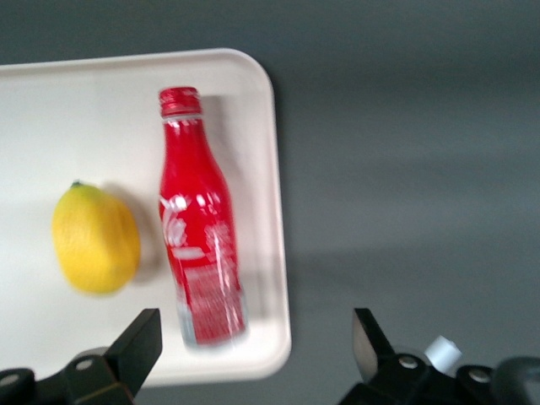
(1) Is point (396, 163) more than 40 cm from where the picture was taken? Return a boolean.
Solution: false
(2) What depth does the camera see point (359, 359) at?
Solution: 0.127 m
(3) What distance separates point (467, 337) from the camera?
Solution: 0.293 m
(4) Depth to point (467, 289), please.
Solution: 0.285 m
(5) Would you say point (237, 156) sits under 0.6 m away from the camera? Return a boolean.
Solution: true
